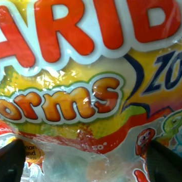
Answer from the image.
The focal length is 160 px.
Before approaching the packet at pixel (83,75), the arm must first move 0.1 cm right and 5.3 cm up.
